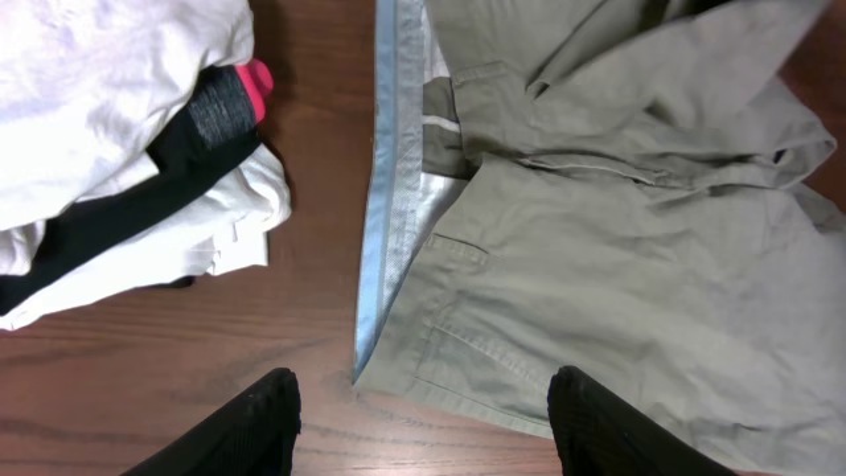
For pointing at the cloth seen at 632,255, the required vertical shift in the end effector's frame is down.
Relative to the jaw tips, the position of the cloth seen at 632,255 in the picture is higher.
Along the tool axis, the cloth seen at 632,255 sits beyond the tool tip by 26.0 cm.
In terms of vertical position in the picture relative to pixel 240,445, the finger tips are further up.
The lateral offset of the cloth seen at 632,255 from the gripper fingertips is 18.0 cm to the right.
